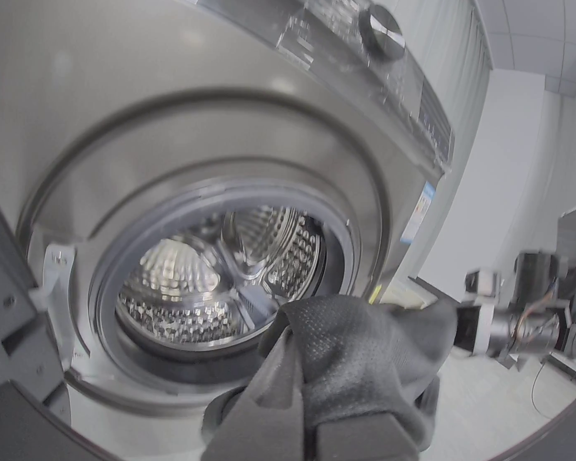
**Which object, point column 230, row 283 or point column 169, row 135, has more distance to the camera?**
Point column 230, row 283 is the more distant one.

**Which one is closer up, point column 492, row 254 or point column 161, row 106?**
Point column 161, row 106, I think.

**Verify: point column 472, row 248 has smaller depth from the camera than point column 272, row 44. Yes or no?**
No

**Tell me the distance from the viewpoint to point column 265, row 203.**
Close to 7.0 in.

